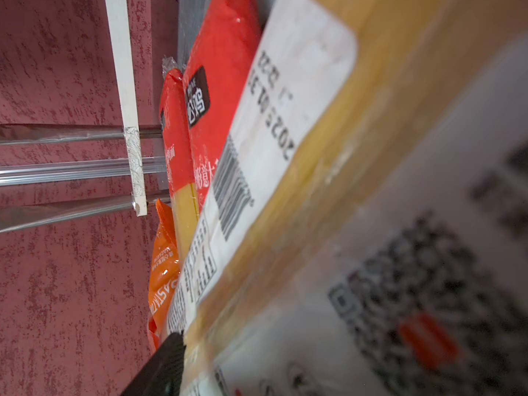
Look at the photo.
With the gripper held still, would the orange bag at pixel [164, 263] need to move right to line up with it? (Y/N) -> Y
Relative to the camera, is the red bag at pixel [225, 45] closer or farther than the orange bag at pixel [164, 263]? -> closer
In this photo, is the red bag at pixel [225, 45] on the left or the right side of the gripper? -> left
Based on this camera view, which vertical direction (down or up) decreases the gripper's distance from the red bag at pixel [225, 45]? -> up
